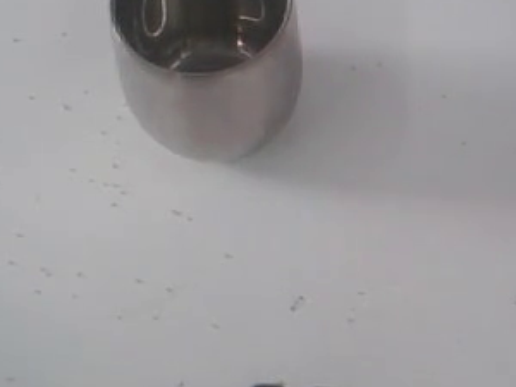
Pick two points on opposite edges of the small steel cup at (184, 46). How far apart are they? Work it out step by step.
Real size ≈ 6.6 cm
Edges: (117, 56), (296, 30)
Size in the image = √((296 - 117)² + (56 - 30)²) = 181 px
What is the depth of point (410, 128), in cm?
37.6
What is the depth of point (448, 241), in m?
0.354
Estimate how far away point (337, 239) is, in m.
0.355
